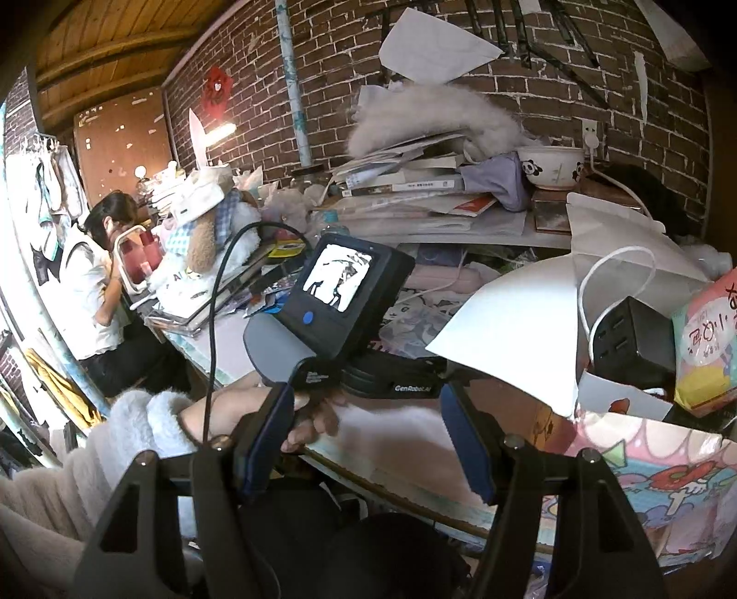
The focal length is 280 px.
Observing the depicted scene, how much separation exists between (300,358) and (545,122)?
2.263 ft

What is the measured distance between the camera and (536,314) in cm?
12.7

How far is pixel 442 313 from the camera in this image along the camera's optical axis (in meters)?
0.363

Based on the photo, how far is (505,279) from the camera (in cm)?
18.0

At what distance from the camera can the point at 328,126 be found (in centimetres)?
74.4

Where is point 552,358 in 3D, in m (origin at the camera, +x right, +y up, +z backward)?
(0.078, -0.019, -0.100)

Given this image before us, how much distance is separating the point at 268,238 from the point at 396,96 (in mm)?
427

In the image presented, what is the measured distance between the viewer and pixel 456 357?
11.7 cm

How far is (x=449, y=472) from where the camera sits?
0.195m

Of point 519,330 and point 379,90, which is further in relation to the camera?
point 379,90

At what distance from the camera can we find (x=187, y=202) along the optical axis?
348mm

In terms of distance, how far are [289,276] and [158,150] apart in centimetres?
159.9

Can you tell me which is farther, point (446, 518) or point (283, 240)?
point (283, 240)

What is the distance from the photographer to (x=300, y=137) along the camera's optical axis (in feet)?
2.416

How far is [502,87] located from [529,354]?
0.674 meters

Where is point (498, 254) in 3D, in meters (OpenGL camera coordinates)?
(0.213, 0.095, -0.419)

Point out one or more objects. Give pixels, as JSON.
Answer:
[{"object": "colourful cartoon-printed container", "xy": [668, 469]}, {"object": "person", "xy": [96, 276]}]

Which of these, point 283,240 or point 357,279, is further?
point 283,240
